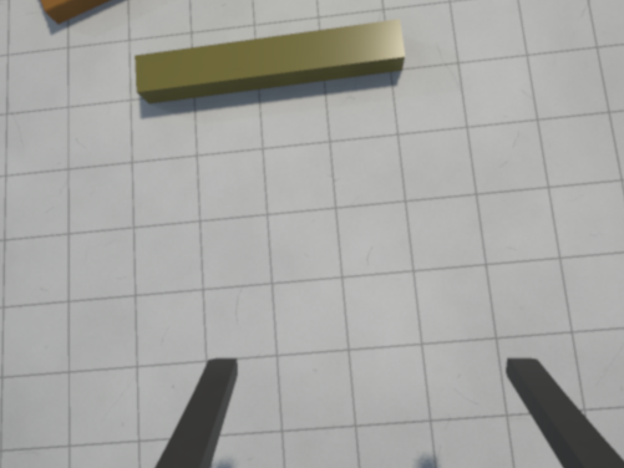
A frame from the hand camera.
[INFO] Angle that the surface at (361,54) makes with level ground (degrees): 0
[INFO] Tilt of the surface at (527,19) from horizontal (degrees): 0
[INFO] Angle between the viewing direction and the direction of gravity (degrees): 10
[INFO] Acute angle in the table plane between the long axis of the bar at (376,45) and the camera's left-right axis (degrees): 6
